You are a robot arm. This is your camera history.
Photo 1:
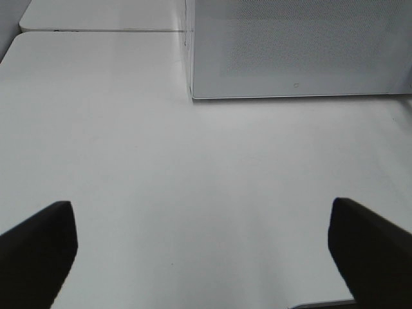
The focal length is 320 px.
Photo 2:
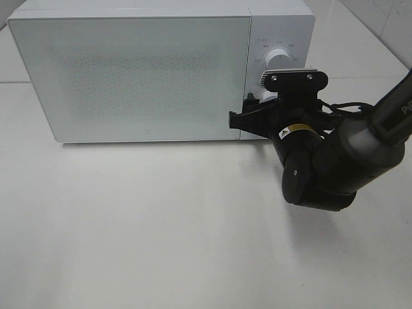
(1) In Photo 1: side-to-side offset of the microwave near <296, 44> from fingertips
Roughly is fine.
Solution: Around 5 inches to the right.
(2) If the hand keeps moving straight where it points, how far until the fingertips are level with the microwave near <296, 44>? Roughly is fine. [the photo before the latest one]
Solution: Around 15 inches to go.
